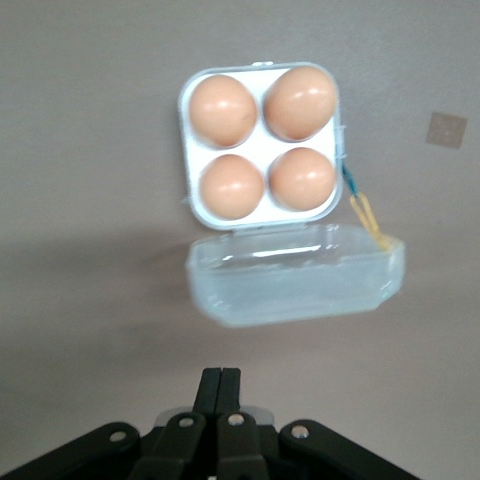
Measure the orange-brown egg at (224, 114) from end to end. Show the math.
Physical size ≈ 4.1 cm
Edge pixels: (197, 87), (247, 137)
Size in the image = √((247 − 197)² + (137 − 87)²) = 71 px
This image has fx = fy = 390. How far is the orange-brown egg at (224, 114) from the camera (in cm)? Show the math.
Distance from the camera = focal length × physical size ÷ size in the image = 390 × 4.1 ÷ 71 = 22.5 cm
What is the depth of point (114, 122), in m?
0.27
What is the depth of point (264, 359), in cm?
31.6
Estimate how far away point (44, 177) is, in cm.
27.1
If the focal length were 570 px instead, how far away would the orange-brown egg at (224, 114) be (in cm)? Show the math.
Distance from the camera = focal length × physical size ÷ size in the image = 570 × 4.1 ÷ 71 = 32.9 cm
